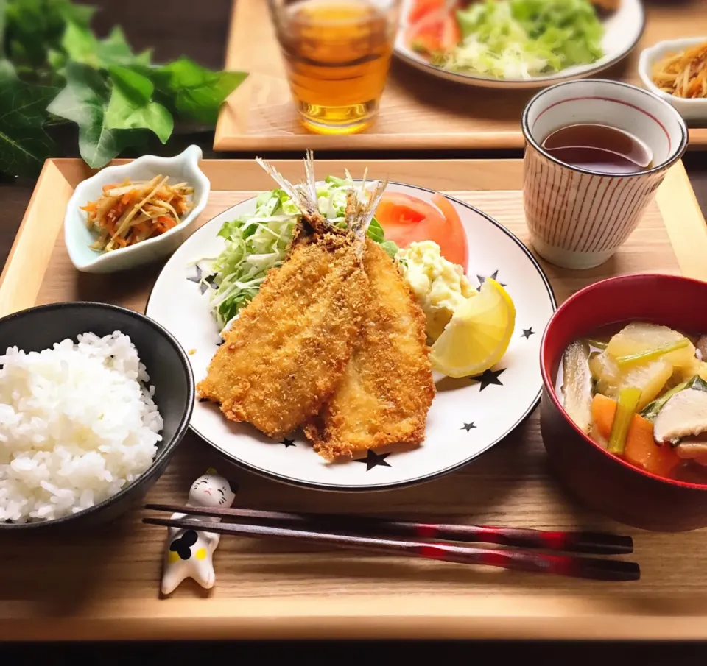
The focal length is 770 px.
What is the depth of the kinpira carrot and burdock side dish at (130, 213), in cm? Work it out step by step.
Edges: (86, 224), (192, 194)
Real span ~ 7.1 cm
Span in pixels = sqrt((192 - 86)**2 + (224 - 194)**2) = 110 px
Depth = focal length * real span / span in pixels = 770 * 7.1 / 110 = 49.7 cm
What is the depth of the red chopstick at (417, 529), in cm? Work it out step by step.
Edges: (144, 507), (632, 541)
Real span ~ 22.8 cm
Span in pixels = sqrt((632 - 144)**2 + (541 - 507)**2) = 489 px
Depth = focal length * real span / span in pixels = 770 * 22.8 / 489 = 35.9 cm
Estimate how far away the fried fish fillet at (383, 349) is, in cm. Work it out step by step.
Edges: (393, 261), (327, 461)
Real span ~ 11.2 cm
Span in pixels = sqrt((393 - 327)**2 + (461 - 261)**2) = 211 px
Depth = focal length * real span / span in pixels = 770 * 11.2 / 211 = 40.9 cm
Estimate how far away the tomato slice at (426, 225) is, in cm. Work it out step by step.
Edges: (376, 209), (467, 244)
Real span ~ 6.3 cm
Span in pixels = sqrt((467 - 376)**2 + (244 - 209)**2) = 97 px
Depth = focal length * real span / span in pixels = 770 * 6.3 / 97 = 50.0 cm
